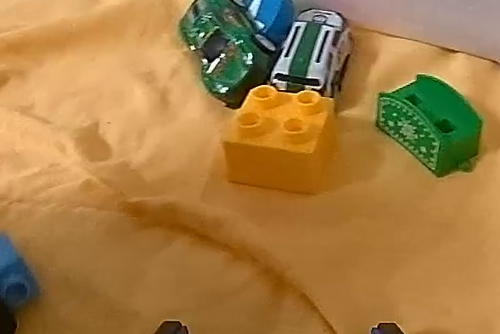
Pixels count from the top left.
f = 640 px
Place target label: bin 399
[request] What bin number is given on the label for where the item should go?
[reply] The label gives bin 399.
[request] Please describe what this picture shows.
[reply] A yellow toy brick, toy cars, a green patterned toy piece and part of a blue object sit on a creased yellow-orange cloth, with gripper tips at the bottom edge.
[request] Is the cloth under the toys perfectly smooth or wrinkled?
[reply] The cloth is wrinkled, with visible creases and folds.
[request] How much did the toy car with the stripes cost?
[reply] I can't tell its price from the photo.
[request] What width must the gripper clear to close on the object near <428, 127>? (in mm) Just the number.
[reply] 39
